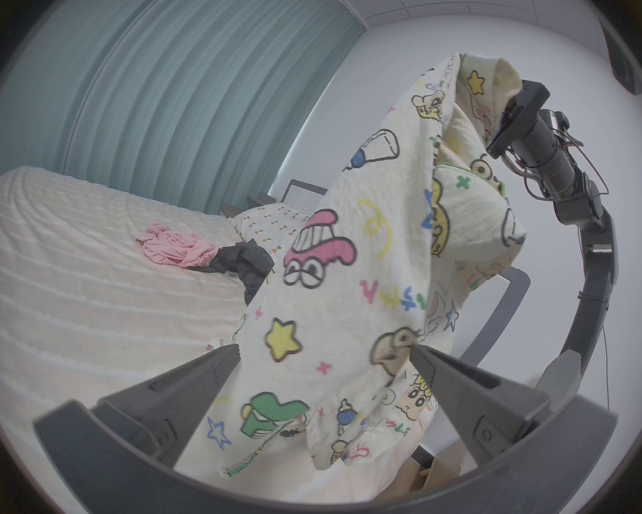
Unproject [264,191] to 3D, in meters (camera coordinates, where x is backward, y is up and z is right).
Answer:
(-1.639, 0.628, -0.536)

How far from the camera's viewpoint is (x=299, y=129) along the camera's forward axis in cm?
146.1

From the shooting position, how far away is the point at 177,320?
32.0 centimetres

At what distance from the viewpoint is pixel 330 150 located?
1.145 metres

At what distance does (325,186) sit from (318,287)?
1110 mm

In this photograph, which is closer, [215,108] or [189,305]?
[189,305]

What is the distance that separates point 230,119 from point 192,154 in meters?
0.392

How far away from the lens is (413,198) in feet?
0.277

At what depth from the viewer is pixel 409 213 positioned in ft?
0.279

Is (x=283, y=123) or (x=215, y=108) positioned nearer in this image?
(x=215, y=108)

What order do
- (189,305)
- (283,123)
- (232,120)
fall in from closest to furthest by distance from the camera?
1. (189,305)
2. (232,120)
3. (283,123)

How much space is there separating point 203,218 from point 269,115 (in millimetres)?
1061

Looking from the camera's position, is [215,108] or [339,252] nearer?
[339,252]

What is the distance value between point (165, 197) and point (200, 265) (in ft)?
3.494

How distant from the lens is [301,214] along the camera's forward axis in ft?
3.345

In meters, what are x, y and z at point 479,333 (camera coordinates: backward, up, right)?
(-0.394, -0.223, 0.457)

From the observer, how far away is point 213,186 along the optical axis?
1301 mm

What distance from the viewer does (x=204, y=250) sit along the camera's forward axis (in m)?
0.524

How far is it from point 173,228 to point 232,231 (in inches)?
13.87

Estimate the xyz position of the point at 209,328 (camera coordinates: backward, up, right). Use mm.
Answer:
(-355, -160, -251)

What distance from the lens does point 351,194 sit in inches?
3.67

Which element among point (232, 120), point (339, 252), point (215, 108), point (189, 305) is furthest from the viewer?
point (232, 120)

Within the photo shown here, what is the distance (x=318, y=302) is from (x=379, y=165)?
81mm
